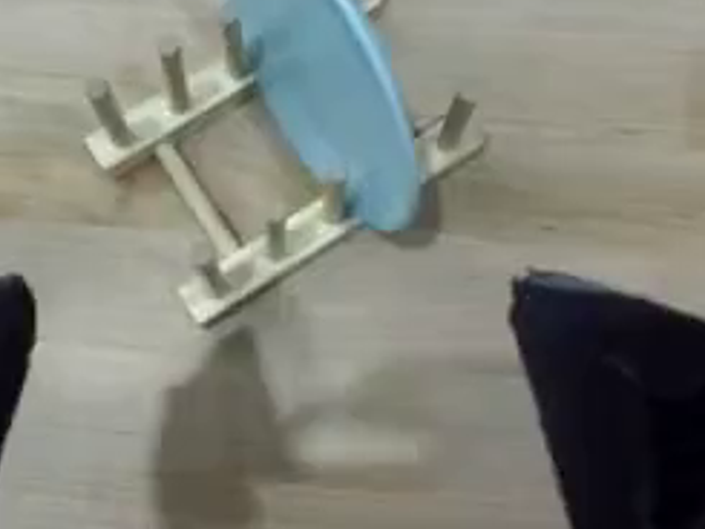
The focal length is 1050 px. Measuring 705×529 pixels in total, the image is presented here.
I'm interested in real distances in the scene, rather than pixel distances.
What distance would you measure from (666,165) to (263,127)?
15.5 centimetres

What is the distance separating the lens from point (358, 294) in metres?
0.40

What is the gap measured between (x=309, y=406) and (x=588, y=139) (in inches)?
5.85

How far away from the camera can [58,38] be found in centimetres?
41.0

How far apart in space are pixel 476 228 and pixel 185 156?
0.375 ft

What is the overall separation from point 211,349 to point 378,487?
7.9cm

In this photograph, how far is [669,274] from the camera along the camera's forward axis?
15.94 inches

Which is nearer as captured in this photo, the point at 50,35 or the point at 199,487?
the point at 199,487

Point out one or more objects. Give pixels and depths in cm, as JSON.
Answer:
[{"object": "rack", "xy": [254, 171], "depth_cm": 40.3}, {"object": "sky-blue plate", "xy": [323, 67], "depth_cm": 33.6}]

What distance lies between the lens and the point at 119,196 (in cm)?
39.9

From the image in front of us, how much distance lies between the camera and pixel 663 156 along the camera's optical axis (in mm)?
413

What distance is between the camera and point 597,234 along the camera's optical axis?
1.333ft

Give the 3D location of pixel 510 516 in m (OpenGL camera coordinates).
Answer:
(0.056, -0.090, -0.385)

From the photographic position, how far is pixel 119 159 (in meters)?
0.39

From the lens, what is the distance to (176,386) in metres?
0.39

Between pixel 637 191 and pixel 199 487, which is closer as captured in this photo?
pixel 199 487

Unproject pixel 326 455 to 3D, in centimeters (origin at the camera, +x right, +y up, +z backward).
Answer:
(-1.0, -6.9, -38.6)
